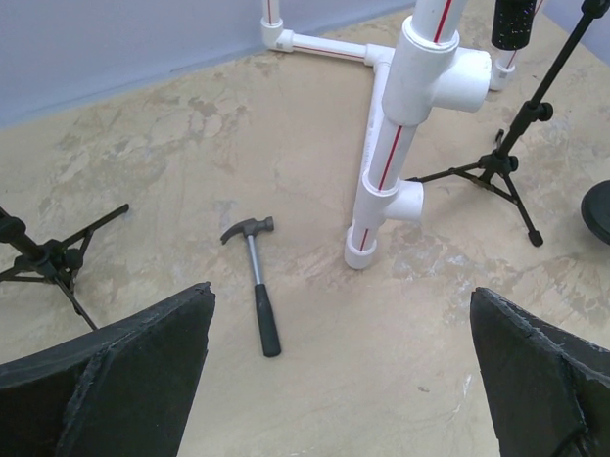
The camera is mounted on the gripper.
Is the hammer located at <250, 227> less than 27 cm from where the fingers end?
no
would 30 cm of forward travel leave the gripper short of the thin tripod located at <51, 260>
no
distance left right from fingers to the thin tripod located at <51, 260>?
left 29.0 cm
